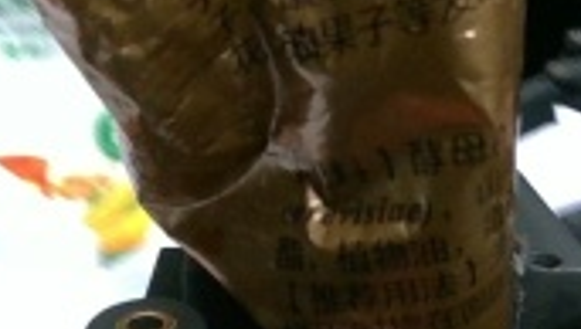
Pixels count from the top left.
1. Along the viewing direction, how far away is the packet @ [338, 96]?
5.9 cm
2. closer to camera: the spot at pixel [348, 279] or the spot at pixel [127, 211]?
the spot at pixel [348, 279]
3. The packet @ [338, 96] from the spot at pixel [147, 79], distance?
1.5 cm
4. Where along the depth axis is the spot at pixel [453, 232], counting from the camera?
6.3 cm
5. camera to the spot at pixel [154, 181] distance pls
6.7 cm
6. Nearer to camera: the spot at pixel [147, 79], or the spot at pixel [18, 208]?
the spot at pixel [147, 79]
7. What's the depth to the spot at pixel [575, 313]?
7.9 cm
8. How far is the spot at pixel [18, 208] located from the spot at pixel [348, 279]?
23.5 cm
